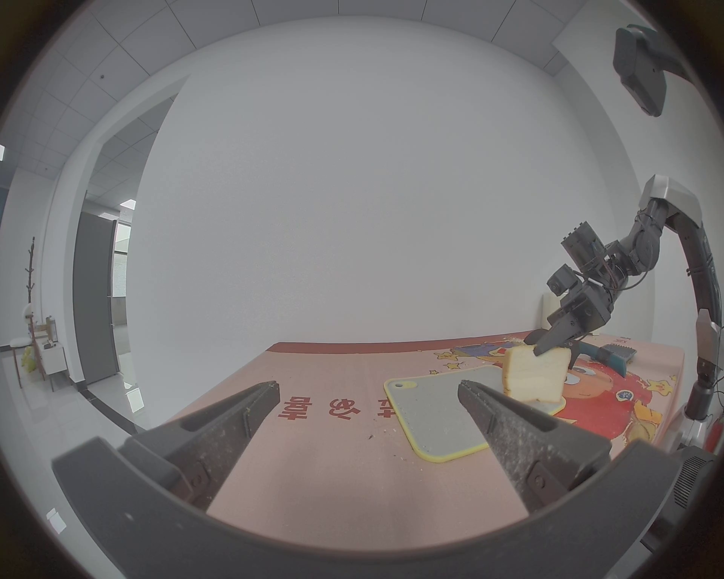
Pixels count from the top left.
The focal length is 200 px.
If I'm looking through this camera, how far away is the spot at pixel (x=241, y=245)? (in centimetres) Answer in JSON.

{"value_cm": 59}

Tell me which of the spot at pixel (x=295, y=273) and the spot at pixel (x=385, y=368) sits nearer to the lens. Answer in JSON.

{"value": "spot at pixel (x=385, y=368)"}

Range to the spot at pixel (x=391, y=205)? (in centimetres) Answer in JSON.

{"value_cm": 62}

How much distance separates the camera from the spot at pixel (x=291, y=264)? (in centimetres) Answer in JSON.

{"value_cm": 60}

